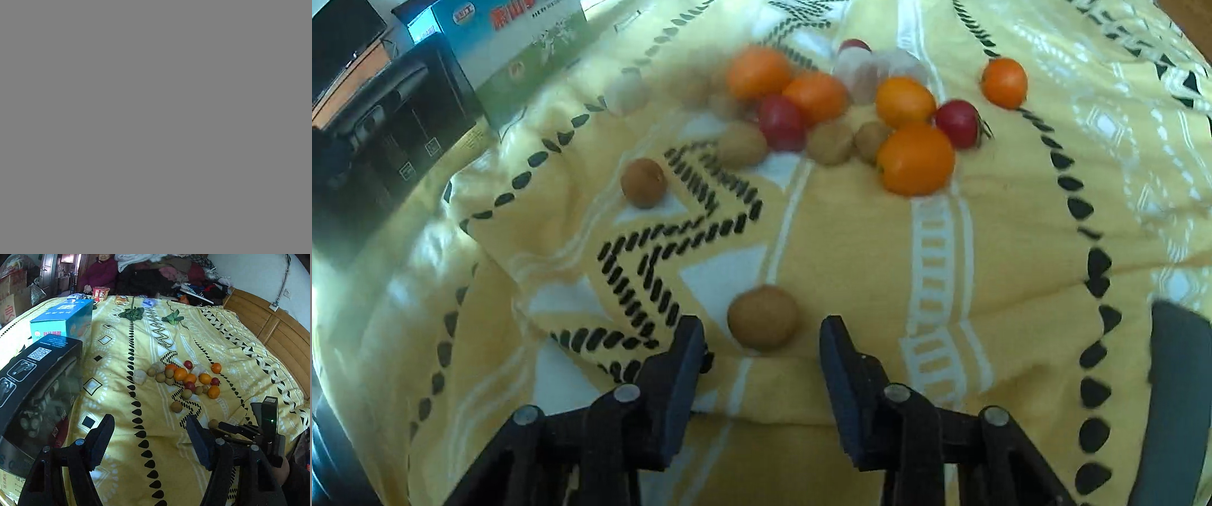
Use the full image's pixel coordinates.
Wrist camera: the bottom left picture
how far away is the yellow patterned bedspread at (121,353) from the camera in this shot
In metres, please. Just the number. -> 0.351
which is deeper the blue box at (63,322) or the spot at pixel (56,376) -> blue box at (63,322)
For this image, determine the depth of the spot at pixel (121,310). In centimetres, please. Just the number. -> 64.8
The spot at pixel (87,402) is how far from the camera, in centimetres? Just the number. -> 21.7
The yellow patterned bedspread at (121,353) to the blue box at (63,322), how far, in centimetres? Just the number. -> 21.5
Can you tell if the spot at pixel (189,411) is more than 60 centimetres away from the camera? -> no
